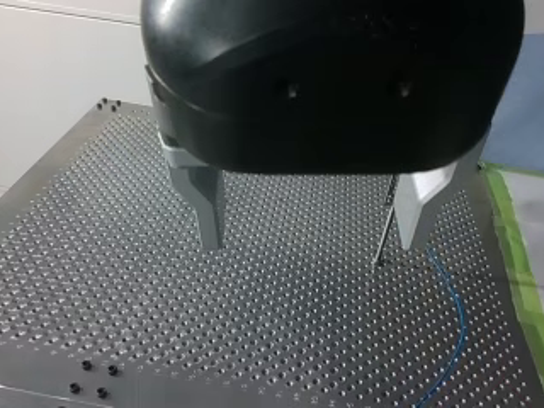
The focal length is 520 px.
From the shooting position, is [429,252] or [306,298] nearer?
[306,298]

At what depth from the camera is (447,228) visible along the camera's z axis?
34.50 inches

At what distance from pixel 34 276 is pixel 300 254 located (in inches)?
14.46

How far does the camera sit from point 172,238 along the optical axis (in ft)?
2.535

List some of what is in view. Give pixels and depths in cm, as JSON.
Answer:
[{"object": "thin post", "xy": [388, 225], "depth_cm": 74.9}]

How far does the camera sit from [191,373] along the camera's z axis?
22.88 inches

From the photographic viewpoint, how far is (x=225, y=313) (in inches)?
26.05

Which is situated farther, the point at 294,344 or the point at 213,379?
the point at 294,344

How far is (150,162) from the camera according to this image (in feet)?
3.100

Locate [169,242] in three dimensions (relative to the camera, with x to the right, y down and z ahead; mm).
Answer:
(-153, 57, 767)

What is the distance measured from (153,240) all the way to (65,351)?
0.721ft

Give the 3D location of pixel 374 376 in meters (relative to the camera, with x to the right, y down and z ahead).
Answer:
(0.122, 0.204, 0.607)

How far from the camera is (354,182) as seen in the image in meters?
0.963

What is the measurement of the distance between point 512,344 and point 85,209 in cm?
64.3

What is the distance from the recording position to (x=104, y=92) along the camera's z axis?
1.647 metres

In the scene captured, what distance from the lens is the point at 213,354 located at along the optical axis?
23.84 inches

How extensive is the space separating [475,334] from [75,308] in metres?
0.516

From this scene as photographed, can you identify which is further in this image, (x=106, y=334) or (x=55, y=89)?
(x=55, y=89)
